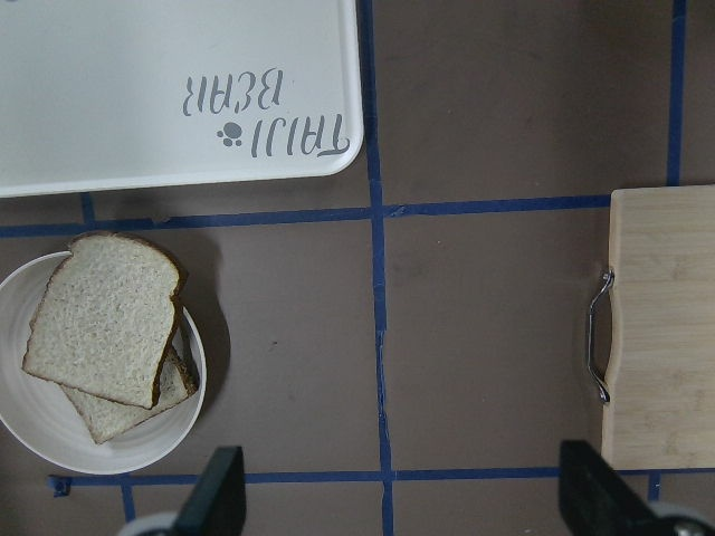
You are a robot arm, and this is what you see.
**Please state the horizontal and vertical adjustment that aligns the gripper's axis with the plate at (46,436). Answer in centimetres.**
29.5 cm left, then 12.1 cm down

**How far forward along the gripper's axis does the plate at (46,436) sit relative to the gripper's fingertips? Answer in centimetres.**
29.5 cm

